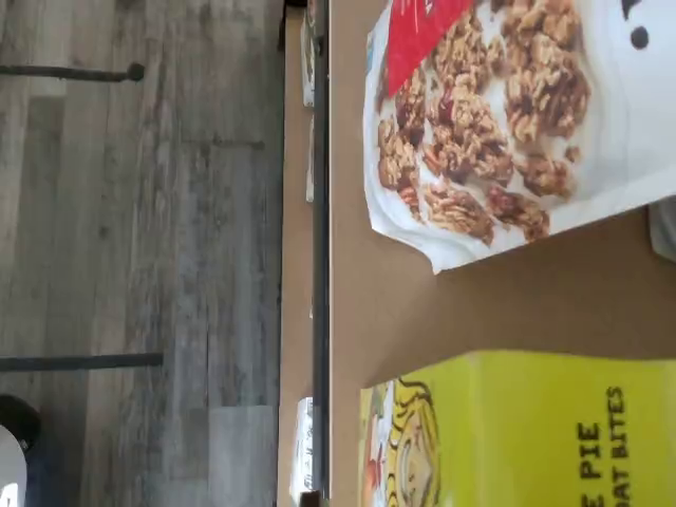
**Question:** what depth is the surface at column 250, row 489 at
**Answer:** approximately 36.5 in

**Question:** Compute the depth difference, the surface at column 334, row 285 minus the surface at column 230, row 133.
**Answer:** approximately -30.6 in

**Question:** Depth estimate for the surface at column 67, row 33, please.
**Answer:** approximately 41.5 in

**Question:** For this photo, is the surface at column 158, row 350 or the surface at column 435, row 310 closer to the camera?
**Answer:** the surface at column 435, row 310

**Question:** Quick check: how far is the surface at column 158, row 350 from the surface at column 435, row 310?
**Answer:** approximately 29.8 in

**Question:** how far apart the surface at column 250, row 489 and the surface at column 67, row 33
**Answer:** approximately 30.9 in

